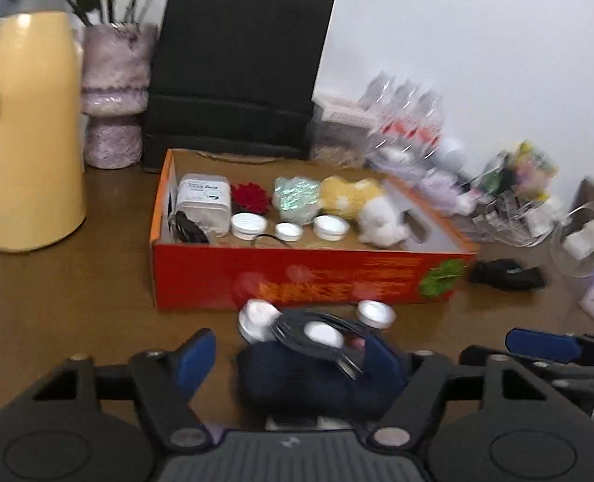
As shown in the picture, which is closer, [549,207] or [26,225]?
[26,225]

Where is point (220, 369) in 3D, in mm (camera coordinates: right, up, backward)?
(-57, -96, -244)

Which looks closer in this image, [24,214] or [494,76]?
[24,214]

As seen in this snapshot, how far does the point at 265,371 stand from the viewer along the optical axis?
0.709 ft

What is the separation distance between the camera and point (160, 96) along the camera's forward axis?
46.6cm

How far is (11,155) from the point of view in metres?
0.239

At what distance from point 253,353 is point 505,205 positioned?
76.7 cm

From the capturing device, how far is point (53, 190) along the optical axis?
0.294 meters

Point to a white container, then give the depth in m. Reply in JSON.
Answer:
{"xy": [203, 199], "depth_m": 0.375}

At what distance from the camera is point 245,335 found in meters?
0.272

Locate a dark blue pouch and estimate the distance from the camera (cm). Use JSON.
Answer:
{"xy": [314, 376], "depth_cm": 21.7}

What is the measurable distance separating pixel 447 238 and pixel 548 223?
55.4 centimetres

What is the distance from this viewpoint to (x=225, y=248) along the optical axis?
0.843 ft

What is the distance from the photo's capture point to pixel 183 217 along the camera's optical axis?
355 millimetres

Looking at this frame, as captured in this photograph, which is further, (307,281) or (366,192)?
(366,192)

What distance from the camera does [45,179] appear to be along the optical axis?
0.279m

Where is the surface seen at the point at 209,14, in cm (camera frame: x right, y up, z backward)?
(-12.7, 33.6, -41.8)

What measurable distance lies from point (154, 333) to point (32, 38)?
0.297 metres

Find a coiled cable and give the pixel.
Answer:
(314,329)

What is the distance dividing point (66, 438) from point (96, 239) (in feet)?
1.128
